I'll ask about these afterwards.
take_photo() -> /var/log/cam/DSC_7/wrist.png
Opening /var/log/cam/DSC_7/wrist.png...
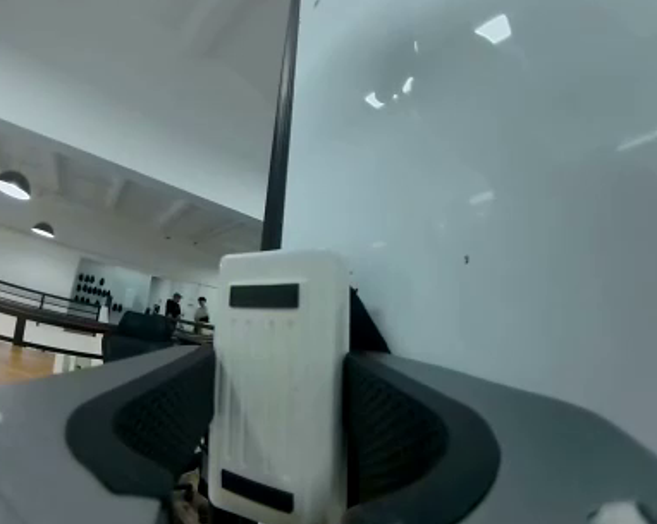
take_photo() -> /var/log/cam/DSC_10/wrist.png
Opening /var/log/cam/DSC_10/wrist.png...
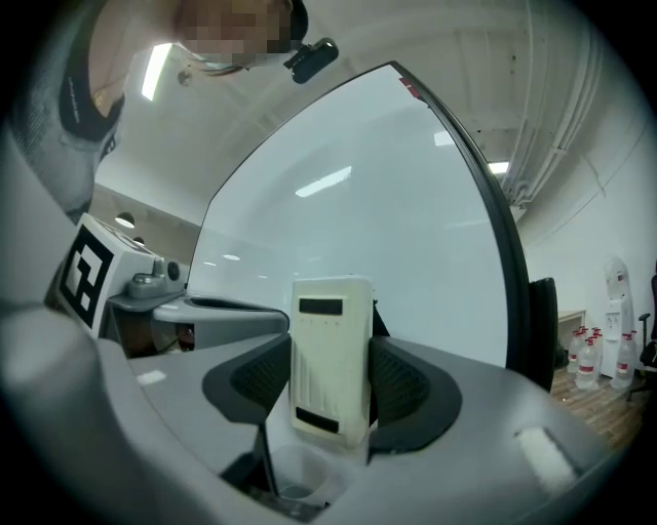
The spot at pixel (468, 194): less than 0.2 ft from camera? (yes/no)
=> no
